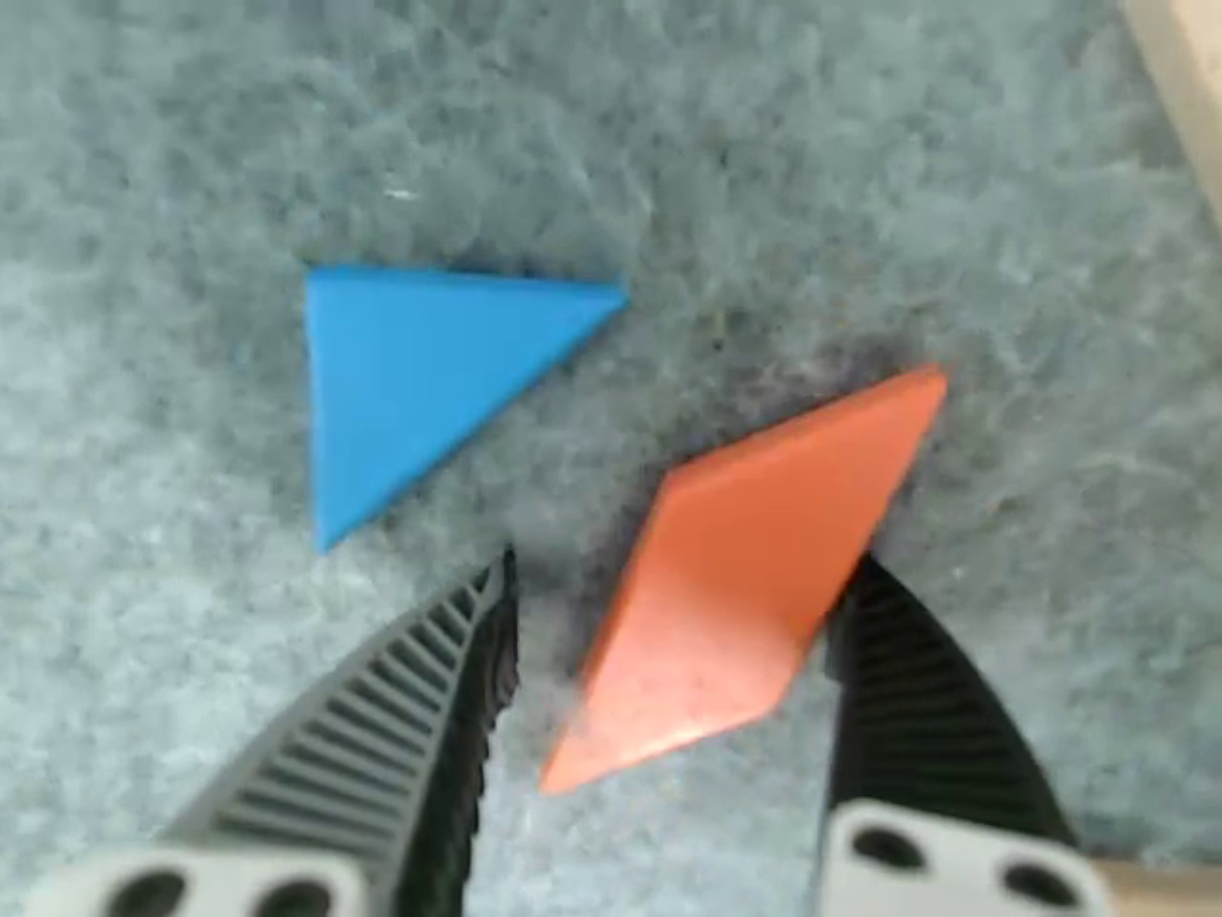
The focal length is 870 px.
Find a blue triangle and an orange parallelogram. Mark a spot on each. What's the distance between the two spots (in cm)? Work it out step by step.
Blue triangle: at (417, 352), depth ≈ 9.2 cm
Orange parallelogram: at (757, 530), depth ≈ 10.0 cm
Gap in the image plane ≈ 4.2 cm
Depth gap = 10.0 − 9.2 = 0.8 cm
Straight-line distance = √(gap in the image plane² + depth gap²) = √(4.2² + 0.8²) = 4.3 cm
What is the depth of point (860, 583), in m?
0.11
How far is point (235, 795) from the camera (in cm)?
8.1
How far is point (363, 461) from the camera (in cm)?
9.8
